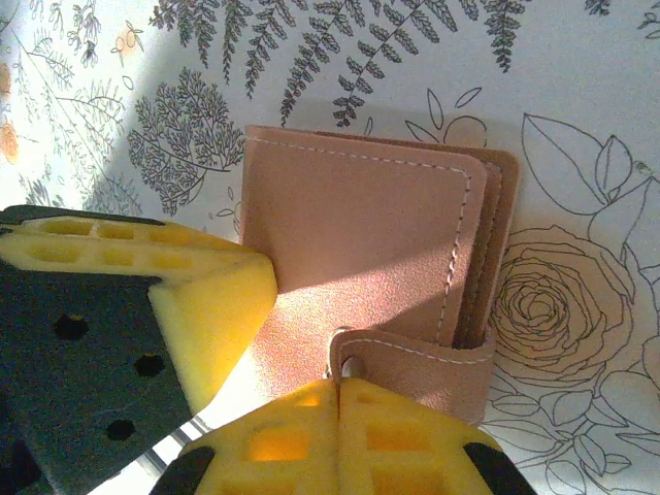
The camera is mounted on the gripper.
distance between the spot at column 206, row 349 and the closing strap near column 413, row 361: 0.048 m
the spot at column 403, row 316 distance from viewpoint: 0.095 m
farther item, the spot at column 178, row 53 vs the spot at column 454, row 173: the spot at column 178, row 53
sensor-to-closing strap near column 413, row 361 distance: 0.091 m
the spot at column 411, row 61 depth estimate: 0.102 m
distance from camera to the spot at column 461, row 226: 0.083 m
